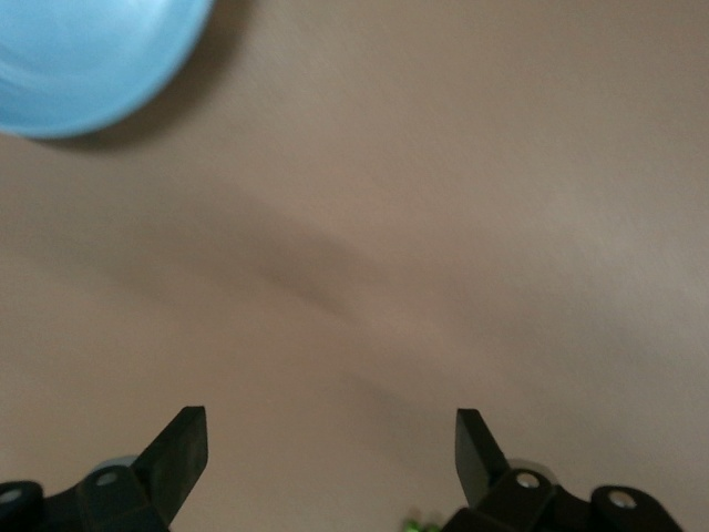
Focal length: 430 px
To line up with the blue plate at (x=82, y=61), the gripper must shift left.
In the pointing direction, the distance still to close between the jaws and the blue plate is 6.4 centimeters.
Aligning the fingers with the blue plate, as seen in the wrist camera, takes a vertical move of 16.2 centimeters up.
